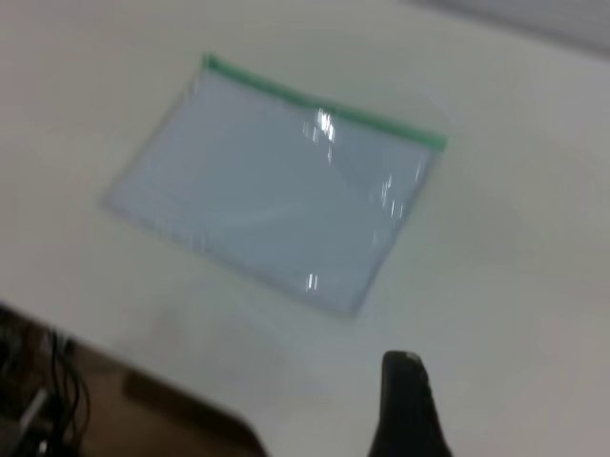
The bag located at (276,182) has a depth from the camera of 65.1 centimetres.
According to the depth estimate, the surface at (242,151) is 67.1 centimetres from the camera.
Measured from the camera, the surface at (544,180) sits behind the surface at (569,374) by 8.7 centimetres.
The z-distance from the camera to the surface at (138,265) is 62.1 centimetres.
